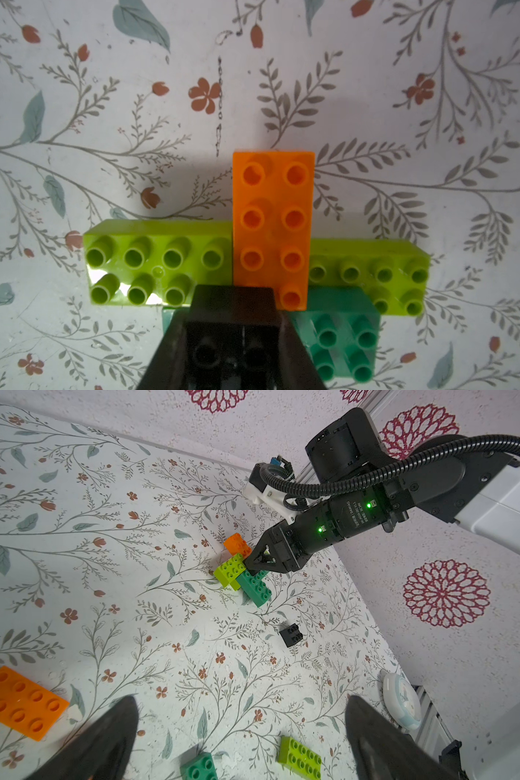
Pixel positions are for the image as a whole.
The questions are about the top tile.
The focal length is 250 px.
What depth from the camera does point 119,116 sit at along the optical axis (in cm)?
12.3

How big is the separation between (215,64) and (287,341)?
11.7 cm

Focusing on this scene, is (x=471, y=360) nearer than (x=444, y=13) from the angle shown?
No

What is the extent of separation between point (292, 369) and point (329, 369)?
5.6 cm

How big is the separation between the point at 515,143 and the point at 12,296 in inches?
11.88

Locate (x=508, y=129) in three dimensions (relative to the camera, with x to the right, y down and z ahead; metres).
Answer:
(0.126, -0.031, 0.141)

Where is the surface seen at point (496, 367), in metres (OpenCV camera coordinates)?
(0.145, 0.100, 0.174)

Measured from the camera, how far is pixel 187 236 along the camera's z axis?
104 mm

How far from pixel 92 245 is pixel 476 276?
0.21 m

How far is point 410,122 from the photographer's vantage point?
13.6cm

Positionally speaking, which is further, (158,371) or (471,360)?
(471,360)

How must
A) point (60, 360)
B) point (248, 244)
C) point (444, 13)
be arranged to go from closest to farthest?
point (248, 244), point (444, 13), point (60, 360)

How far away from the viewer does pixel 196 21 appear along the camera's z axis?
0.12 meters

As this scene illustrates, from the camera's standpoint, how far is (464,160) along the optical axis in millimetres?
143

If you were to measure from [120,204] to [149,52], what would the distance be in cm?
7.9

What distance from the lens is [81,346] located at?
0.15 m

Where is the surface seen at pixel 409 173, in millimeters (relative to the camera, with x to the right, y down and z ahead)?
(79, -11, 142)

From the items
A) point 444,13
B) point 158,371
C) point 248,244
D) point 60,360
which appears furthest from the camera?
point 60,360

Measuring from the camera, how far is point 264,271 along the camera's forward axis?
0.334 ft

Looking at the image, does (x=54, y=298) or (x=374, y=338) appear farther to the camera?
(x=54, y=298)

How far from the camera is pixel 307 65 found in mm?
126

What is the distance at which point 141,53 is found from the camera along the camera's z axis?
11.7 cm

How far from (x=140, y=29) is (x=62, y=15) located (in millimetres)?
40
